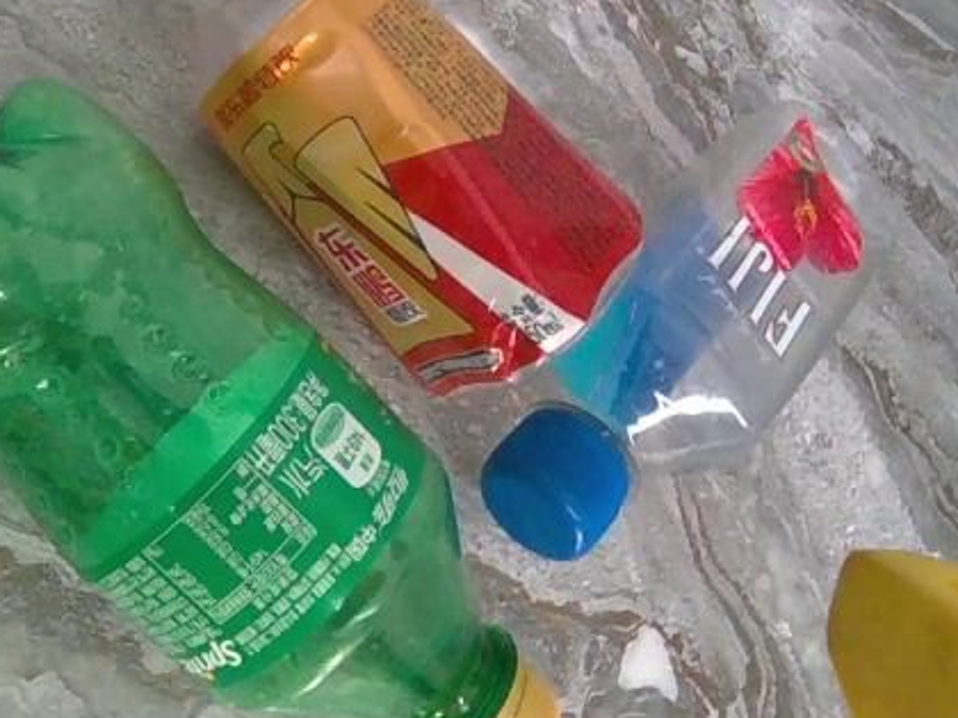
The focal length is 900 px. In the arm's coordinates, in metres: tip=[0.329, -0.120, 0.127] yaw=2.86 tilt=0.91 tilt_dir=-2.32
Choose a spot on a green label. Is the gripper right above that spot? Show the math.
Green label: pixel (286, 525)
Where the gripper would land: (192, 597)
Gap right in the picture ≈ 0.012 m
Gap up in the picture ≈ 0.011 m
Picture right, in the arm's axes = (cos(yaw), sin(yaw)) = (cos(2.86), sin(2.86)) = (-0.961, 0.278)
Picture up, in the arm's axes = (-sin(yaw), cos(yaw)) = (-0.278, -0.961)
Move = gap right × picture right + gap up × picture up = 0.012 × (-0.961, 0.278) + 0.011 × (-0.278, -0.961) = (-0.015, -0.007) m
Target = tip + move = (0.329, -0.120) + (-0.015, -0.007) = (0.314, -0.127) m
Length of the move = √((-0.015)² + (-0.007)²) = 0.017 m
Lined up (within 0.02 m)? 0.017 < 0.02, so yes
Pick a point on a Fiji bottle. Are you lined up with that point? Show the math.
Fiji bottle: pixel (767, 240)
Where the gripper would land: (192, 597)
Gap right in the picture ≈ 0.147 m
Gap up in the picture ≈ 0.085 m
Picture right, in the arm's axes = (cos(yaw), sin(yaw)) = (cos(2.86), sin(2.86)) = (-0.961, 0.278)
Picture up, in the arm's axes = (-sin(yaw), cos(yaw)) = (-0.278, -0.961)
Move = gap right × picture right + gap up × picture up = 0.147 × (-0.961, 0.278) + 0.085 × (-0.278, -0.961) = (-0.165, -0.041) m
Target = tip + move = (0.329, -0.120) + (-0.165, -0.041) = (0.164, -0.161) m
Length of the move = √((-0.165)² + (-0.041)²) = 0.170 m
Lined up (within 0.02 m)? 0.170 ≥ 0.02, so no
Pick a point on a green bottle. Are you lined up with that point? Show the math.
Green bottle: pixel (37, 297)
Where the gripper would land: (192, 597)
Gap right in the picture ≈ -0.029 m
Gap up in the picture ≈ 0.044 m
Picture right, in the arm's axes = (cos(yaw), sin(yaw)) = (cos(2.86), sin(2.86)) = (-0.961, 0.278)
Picture up, in the arm's axes = (-sin(yaw), cos(yaw)) = (-0.278, -0.961)
Move = gap right × picture right + gap up × picture up = -0.029 × (-0.961, 0.278) + 0.044 × (-0.278, -0.961) = (0.016, -0.050) m
Target = tip + move = (0.329, -0.120) + (0.016, -0.050) = (0.345, -0.170) m
Length of the move = √(0.016² + (-0.050)²) = 0.052 m
Lined up (within 0.02 m)? 0.052 ≥ 0.02, so no
